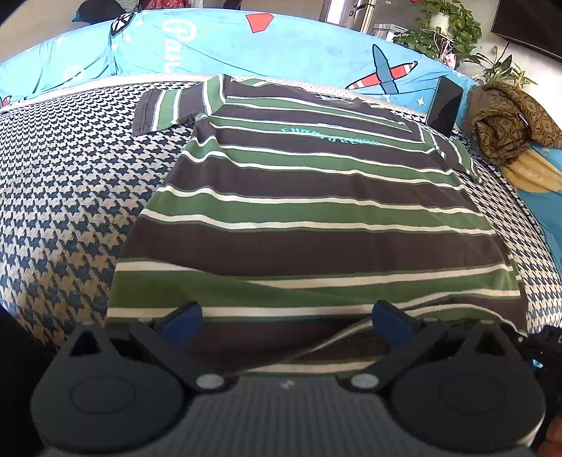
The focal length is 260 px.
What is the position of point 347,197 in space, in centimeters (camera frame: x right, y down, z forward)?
(5.7, -4.4, 24.4)

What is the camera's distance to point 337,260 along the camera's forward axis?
0.19 metres

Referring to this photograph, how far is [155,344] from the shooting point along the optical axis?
2.88 inches

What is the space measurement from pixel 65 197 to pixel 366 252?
0.972 ft

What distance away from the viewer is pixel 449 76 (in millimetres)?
486

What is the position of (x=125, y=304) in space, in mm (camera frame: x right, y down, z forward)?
(-103, 40, 141)

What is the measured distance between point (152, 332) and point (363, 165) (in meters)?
0.28

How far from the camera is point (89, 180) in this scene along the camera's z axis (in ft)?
0.71

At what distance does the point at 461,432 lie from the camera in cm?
3.5

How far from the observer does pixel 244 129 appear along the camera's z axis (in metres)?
0.31

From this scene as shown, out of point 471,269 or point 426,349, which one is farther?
point 471,269

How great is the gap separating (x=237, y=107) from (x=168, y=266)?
290mm

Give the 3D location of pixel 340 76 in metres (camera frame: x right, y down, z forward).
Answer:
(0.119, -0.372, 0.495)

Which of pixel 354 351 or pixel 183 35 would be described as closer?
pixel 354 351

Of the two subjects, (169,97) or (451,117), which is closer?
(169,97)

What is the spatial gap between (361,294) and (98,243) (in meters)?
0.21

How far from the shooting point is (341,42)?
451 millimetres

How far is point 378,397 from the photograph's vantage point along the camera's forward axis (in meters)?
0.05

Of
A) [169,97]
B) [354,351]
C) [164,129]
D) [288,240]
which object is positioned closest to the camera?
[354,351]

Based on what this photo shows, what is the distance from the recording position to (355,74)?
0.49 meters

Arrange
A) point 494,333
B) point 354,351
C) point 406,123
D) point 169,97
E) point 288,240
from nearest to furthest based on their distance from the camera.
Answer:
1. point 494,333
2. point 354,351
3. point 288,240
4. point 169,97
5. point 406,123

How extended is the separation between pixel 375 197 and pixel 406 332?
0.18 meters

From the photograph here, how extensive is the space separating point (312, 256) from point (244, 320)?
69mm
